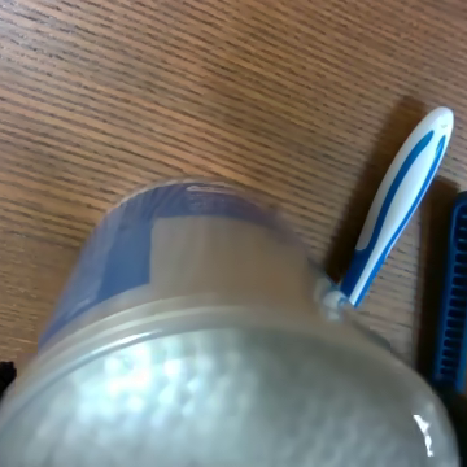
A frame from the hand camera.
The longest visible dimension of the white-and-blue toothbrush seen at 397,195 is 7cm.
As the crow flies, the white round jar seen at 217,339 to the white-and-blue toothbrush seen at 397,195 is 10cm.
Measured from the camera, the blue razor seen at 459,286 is 15cm away.
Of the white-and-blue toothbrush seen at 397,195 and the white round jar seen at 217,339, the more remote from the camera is the white-and-blue toothbrush.
